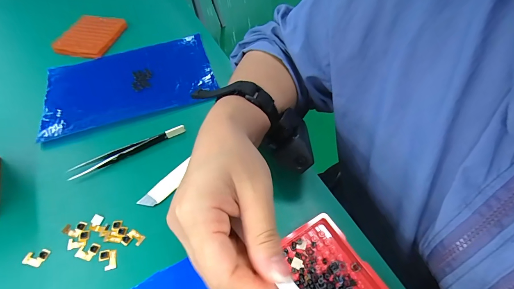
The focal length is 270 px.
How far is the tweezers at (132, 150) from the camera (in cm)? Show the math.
Edges: (70, 178), (185, 131)
Real size parallel to the image plane ~ 13.9 cm
Size in the image = sqrt((185 - 70)**2 + (178 - 131)**2) = 124 px
Depth = focal length * real size / size in the image = 270 * 13.9 / 124 = 30.3 cm
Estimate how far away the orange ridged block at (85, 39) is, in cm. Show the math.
Edges: (53, 49), (126, 22)
Real size parallel to the image plane ~ 12.7 cm
Size in the image = sqrt((126 - 53)**2 + (49 - 22)**2) = 78 px
Depth = focal length * real size / size in the image = 270 * 12.7 / 78 = 44.0 cm
